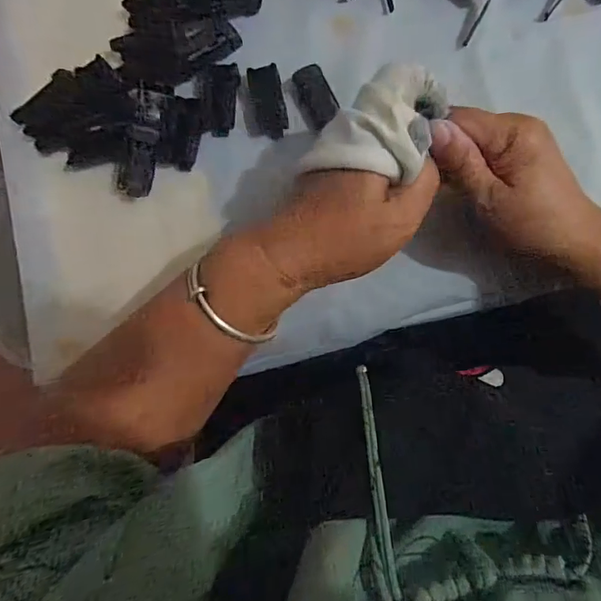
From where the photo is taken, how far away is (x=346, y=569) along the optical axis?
19.7 cm

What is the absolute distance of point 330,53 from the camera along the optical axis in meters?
0.30

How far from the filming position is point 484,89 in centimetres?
28.6

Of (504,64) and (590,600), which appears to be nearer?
(590,600)

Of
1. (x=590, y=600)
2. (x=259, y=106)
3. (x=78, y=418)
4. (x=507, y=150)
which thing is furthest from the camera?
(x=259, y=106)

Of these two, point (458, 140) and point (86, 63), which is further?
point (86, 63)

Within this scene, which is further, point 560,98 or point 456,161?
point 560,98

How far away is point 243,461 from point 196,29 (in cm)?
28.0

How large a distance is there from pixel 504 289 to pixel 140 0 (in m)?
0.32

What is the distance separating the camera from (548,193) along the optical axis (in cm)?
21.2

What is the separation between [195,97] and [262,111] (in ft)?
0.15

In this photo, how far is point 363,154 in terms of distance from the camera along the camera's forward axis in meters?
0.20

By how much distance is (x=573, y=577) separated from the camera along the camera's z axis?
0.17m

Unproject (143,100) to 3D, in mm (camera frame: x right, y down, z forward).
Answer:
(-102, -140, 321)

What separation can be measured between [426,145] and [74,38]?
27.1cm

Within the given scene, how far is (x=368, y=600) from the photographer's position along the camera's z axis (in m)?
0.19

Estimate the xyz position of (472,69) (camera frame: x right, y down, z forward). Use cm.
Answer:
(12.3, -16.6, 28.7)

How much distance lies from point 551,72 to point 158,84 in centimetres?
27.5

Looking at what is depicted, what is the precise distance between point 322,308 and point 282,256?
0.09m

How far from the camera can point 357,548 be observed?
0.20 meters

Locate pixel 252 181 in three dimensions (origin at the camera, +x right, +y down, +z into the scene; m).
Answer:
(-0.029, -0.084, 0.314)

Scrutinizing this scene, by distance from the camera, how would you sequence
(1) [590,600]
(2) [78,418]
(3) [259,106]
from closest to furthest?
(1) [590,600] → (2) [78,418] → (3) [259,106]

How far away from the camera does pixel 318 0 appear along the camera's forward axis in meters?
0.30
